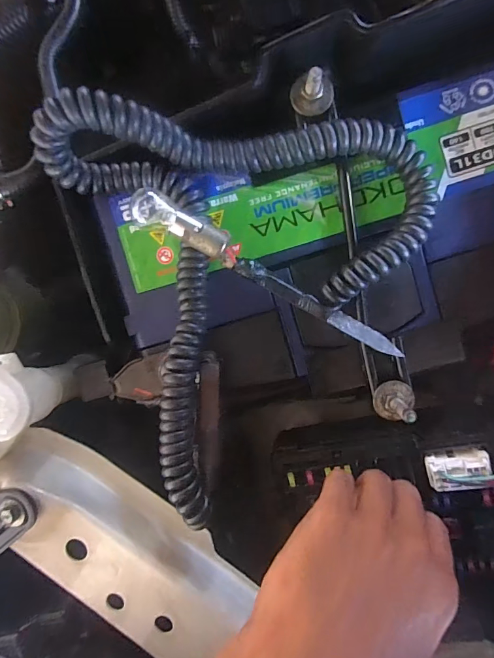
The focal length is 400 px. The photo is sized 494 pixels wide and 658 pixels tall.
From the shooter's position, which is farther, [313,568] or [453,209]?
[453,209]

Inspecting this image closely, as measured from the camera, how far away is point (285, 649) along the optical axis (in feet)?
0.527

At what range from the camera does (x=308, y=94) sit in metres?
0.241

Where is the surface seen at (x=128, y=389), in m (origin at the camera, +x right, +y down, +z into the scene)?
(-0.080, 0.041, 0.271)

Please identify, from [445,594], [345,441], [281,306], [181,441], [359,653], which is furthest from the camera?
[345,441]

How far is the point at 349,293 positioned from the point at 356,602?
0.518 ft

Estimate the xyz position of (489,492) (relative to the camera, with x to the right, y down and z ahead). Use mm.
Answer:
(161, 108, 267)

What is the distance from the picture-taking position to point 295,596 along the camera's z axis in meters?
0.173

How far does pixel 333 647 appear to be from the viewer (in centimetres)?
16.3

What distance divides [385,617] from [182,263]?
0.688 ft

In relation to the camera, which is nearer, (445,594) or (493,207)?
(445,594)

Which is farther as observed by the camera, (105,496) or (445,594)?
(105,496)

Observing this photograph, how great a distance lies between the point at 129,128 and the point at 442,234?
0.200 metres

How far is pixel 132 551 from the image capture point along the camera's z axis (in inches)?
10.10

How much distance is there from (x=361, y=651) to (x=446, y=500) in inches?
5.56

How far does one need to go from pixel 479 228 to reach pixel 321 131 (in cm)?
12.2

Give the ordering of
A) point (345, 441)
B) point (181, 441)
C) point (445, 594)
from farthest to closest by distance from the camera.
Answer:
point (345, 441), point (181, 441), point (445, 594)

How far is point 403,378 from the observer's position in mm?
260

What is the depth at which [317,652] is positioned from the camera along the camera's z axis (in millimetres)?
161

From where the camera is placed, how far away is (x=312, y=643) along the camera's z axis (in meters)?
0.162

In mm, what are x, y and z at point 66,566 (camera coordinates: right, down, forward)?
(-118, 156, 264)

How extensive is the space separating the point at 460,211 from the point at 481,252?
32mm

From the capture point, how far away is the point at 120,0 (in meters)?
0.390
